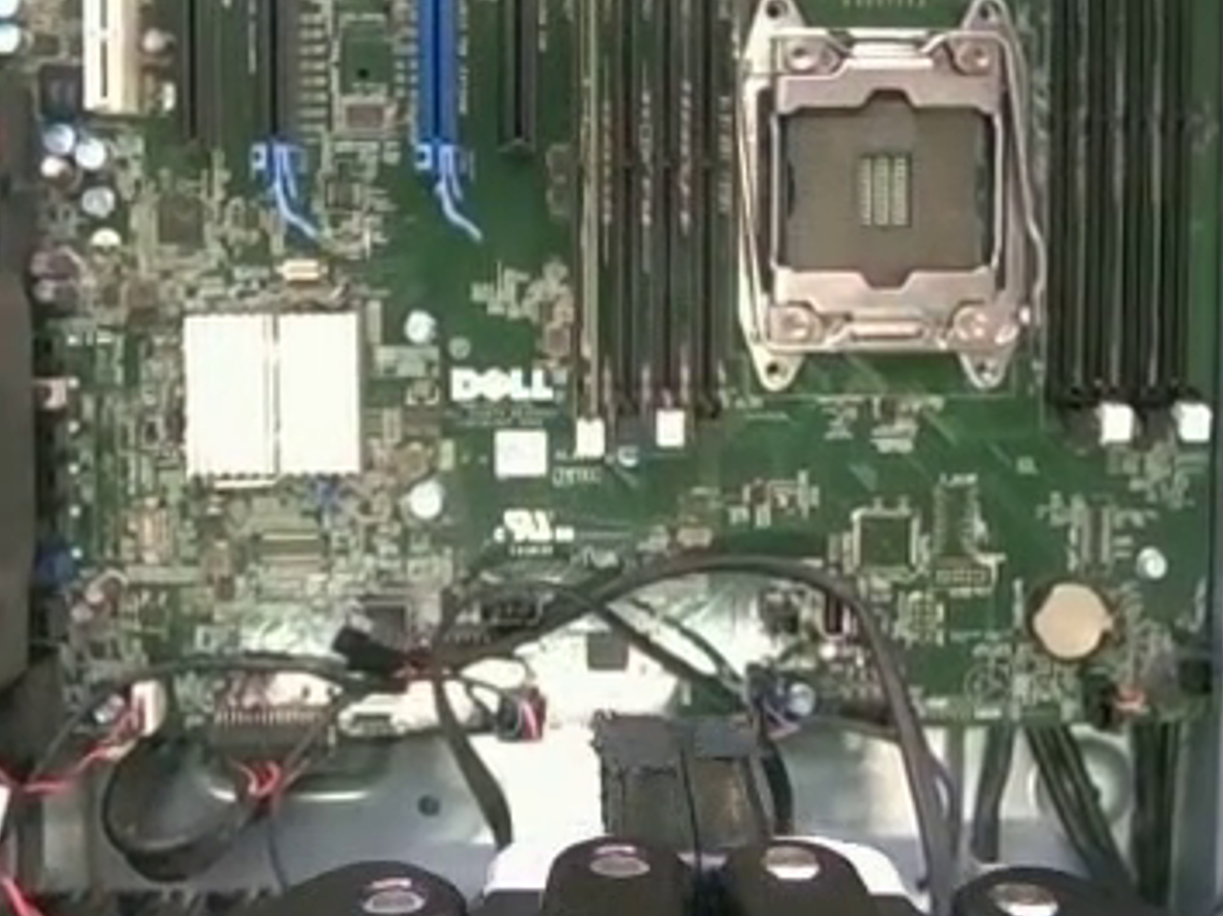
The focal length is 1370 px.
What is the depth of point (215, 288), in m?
0.36
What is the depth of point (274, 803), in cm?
36.2
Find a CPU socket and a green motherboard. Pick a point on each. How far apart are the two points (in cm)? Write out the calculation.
CPU socket: pixel (886, 222), depth ≈ 36.2 cm
Green motherboard: pixel (609, 67), depth ≈ 35.8 cm
Offset across the image ≈ 8.4 cm
Depth offset = 36.2 - 35.8 = 0.4 cm
Straight-line distance = √(offset across the image² + depth offset²) = √(8.4² + 0.4²) = 8.4 cm
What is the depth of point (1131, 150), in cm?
36.3
